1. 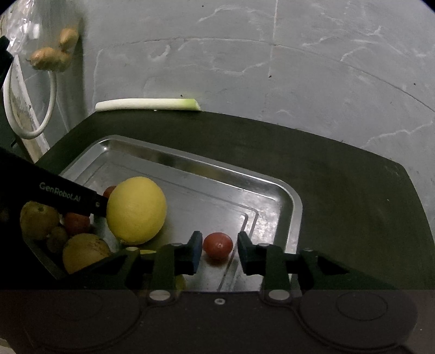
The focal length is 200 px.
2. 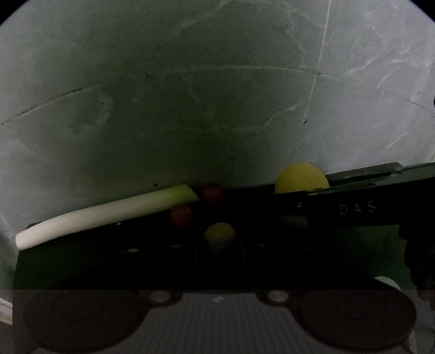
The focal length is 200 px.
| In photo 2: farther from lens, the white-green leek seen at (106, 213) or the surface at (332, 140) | the surface at (332, 140) |
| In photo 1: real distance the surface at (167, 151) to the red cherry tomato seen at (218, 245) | 15.8 cm |
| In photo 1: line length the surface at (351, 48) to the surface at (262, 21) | 15.3 cm |
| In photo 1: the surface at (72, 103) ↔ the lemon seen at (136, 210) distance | 56.5 cm |
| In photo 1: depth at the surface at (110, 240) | 18.9 cm |
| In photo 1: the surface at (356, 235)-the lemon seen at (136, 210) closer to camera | the lemon seen at (136, 210) |
